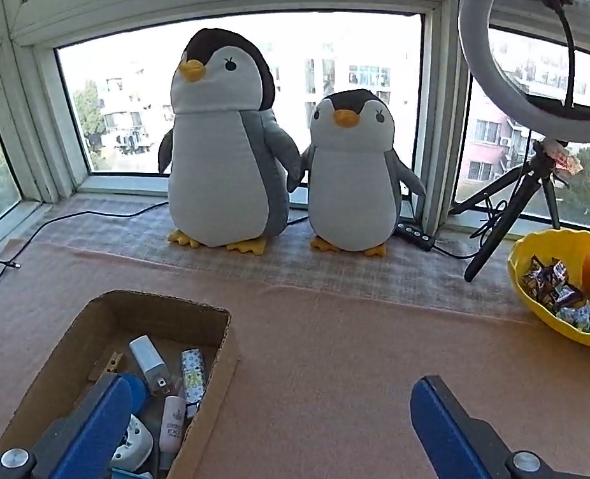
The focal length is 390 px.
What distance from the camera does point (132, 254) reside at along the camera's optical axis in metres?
0.558

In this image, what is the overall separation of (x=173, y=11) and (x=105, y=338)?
44.8 cm

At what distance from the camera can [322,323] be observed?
0.437m

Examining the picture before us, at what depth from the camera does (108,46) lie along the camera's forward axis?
22.52 inches

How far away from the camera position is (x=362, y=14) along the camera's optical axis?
18.03 inches

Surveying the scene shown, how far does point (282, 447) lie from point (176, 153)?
392 mm

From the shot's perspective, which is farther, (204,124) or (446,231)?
(446,231)

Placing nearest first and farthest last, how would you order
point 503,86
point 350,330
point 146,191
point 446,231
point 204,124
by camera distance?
point 503,86
point 350,330
point 204,124
point 446,231
point 146,191

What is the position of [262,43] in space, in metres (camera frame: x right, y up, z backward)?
(-0.043, 0.281, -0.513)

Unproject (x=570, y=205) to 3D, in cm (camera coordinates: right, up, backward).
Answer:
(44.2, 6.4, -51.9)

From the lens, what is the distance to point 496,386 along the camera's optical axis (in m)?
0.353

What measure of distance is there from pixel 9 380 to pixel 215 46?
0.489 meters

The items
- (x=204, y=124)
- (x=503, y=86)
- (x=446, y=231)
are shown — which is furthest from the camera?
(x=446, y=231)

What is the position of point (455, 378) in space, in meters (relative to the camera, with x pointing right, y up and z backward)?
(0.169, -0.140, -0.368)

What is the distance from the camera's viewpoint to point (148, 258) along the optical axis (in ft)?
1.793

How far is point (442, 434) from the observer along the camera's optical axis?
0.086m

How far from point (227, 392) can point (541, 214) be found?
1.772ft

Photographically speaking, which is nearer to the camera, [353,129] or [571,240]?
[353,129]

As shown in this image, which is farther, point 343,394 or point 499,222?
point 499,222

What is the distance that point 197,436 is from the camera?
295mm

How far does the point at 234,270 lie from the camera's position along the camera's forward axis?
51.8 cm

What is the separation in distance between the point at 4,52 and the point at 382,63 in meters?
0.648

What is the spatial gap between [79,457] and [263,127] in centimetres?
46.2
